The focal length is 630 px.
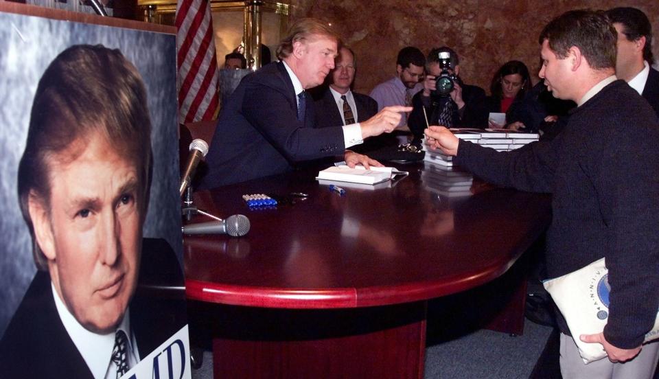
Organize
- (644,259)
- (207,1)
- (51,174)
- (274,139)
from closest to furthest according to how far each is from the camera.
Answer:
1. (51,174)
2. (644,259)
3. (274,139)
4. (207,1)

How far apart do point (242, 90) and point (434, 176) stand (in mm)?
909

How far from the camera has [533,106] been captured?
4.14 meters

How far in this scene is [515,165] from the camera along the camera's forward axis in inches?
91.0

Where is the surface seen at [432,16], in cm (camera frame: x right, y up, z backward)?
(102, 170, -615)

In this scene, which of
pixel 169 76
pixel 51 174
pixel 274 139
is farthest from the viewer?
pixel 274 139

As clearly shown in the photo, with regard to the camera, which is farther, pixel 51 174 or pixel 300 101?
pixel 300 101

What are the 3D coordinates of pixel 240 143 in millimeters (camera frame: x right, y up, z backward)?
(-391, 201, -2748)

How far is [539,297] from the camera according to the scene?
348 cm

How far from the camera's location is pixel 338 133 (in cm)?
252

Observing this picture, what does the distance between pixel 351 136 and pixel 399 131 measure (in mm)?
2129

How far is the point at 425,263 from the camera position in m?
1.37

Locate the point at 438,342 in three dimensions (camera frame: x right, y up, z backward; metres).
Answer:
(0.52, -0.73, -2.97)

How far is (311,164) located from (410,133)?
1712mm

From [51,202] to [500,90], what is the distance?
5020mm

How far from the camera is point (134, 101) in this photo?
0.90 metres

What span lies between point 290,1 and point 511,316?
4.41 meters

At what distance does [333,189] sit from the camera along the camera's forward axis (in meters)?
2.24

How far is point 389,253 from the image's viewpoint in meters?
1.43

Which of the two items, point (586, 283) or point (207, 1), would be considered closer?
point (586, 283)

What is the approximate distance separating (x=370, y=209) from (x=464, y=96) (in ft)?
10.7

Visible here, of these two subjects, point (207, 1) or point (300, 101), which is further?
point (207, 1)

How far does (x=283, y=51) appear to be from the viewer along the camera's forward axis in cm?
277
